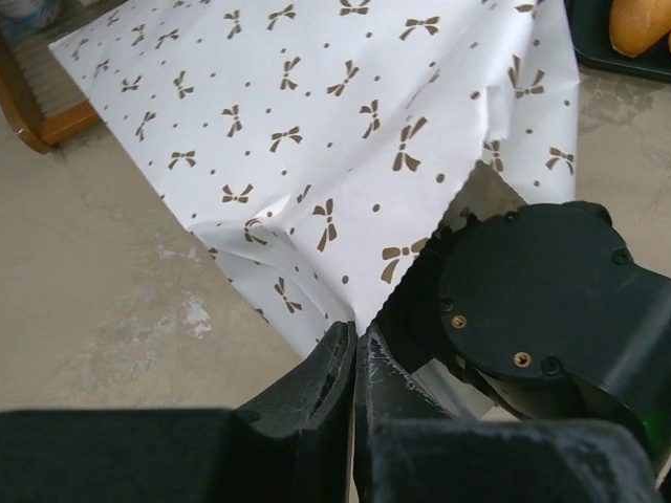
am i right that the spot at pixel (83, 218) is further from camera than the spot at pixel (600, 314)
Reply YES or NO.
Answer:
YES
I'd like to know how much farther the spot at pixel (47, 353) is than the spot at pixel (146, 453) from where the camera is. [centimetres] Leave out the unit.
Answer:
36.7
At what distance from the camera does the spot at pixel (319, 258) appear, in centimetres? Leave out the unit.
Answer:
15.1
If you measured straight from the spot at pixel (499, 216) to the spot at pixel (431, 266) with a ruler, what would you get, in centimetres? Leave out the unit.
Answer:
3.1
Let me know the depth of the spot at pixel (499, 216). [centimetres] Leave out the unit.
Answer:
13.9
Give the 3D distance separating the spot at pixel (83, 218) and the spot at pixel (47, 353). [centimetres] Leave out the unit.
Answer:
11.8
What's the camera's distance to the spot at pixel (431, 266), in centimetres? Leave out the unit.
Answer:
15.7
